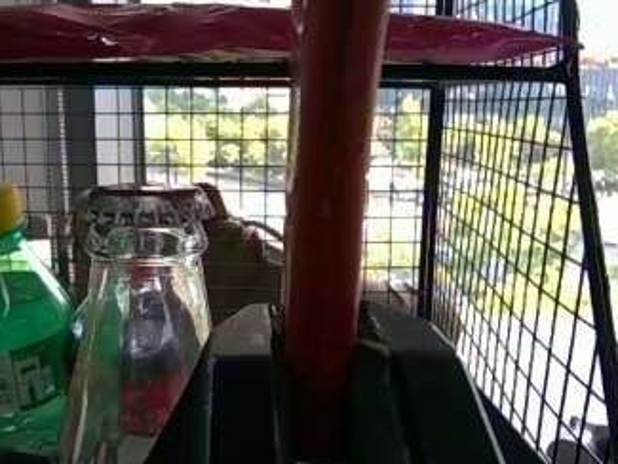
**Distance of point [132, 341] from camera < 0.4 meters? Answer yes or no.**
yes

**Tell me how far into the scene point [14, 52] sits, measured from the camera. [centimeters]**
16.2 centimeters

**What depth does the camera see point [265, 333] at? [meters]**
0.082 meters

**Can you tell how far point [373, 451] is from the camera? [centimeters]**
6.8 centimeters

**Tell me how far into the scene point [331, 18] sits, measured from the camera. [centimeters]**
6.8 centimeters

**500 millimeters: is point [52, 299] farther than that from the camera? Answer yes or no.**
no

